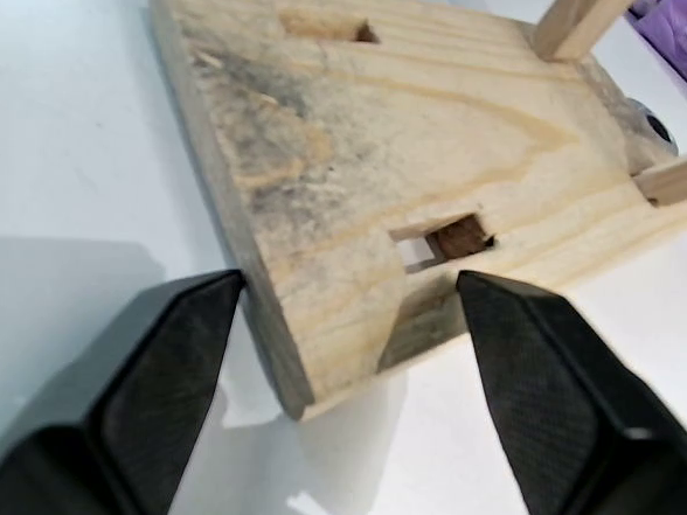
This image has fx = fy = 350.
If I'm looking through this camera, how far away is pixel x=654, y=159?
=> 7.6 in
Camera-to-pixel x=77, y=84 range?
=> 4.3 in
Estimate the camera's range to pixel x=35, y=99.
=> 4.0 in
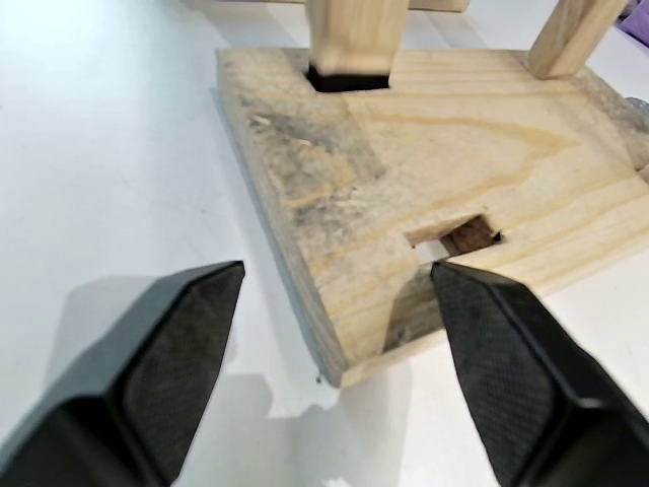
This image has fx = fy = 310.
If I'm looking through this camera, how far away is pixel x=378, y=113?
=> 5.6 in
Camera-to-pixel x=329, y=264 range?
=> 4.0 in
Estimate the camera's range to pixel x=378, y=117.
=> 5.5 in
